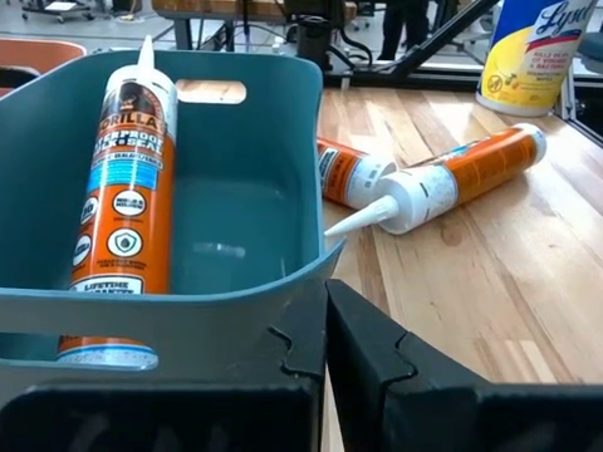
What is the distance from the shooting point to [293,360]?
6.3cm

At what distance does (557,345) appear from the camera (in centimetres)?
26.7

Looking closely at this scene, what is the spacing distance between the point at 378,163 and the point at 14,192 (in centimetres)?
27.3

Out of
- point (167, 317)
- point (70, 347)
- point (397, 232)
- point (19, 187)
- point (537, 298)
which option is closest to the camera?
point (167, 317)

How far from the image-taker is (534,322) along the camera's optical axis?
11.15 inches

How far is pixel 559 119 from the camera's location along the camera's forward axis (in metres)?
0.634

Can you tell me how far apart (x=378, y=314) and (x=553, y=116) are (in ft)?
2.338

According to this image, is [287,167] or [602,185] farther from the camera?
[602,185]

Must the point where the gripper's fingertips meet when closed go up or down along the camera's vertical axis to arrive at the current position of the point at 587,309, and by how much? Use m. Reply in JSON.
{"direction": "down", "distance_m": 0.041}

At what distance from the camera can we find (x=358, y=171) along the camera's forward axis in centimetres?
36.7

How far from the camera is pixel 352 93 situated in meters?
0.685

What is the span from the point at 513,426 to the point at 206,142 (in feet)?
1.237

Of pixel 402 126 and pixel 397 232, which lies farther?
pixel 402 126

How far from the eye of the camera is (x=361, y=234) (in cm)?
35.9

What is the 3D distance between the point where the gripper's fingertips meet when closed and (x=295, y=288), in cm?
2.0

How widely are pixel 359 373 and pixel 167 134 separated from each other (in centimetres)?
23.7

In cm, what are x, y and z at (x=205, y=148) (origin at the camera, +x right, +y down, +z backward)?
(-9.2, -7.4, -38.6)

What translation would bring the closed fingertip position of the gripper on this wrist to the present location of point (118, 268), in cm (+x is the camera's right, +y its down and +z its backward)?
(-9.9, 0.1, -9.1)

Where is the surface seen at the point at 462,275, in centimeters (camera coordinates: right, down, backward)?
(12.6, 3.9, -31.9)

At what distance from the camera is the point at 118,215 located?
0.712 ft

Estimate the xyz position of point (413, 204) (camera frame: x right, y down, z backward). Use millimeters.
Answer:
(94, -18, -341)

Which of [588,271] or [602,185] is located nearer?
[588,271]

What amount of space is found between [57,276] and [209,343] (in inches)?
7.70

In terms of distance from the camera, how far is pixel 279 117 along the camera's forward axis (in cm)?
36.1

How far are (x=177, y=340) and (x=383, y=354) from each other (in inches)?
3.51

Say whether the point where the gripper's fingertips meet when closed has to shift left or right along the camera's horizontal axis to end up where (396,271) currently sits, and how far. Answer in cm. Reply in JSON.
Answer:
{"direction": "right", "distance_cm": 6.6}

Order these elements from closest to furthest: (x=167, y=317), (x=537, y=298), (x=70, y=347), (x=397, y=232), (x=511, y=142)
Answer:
(x=167, y=317)
(x=70, y=347)
(x=537, y=298)
(x=397, y=232)
(x=511, y=142)
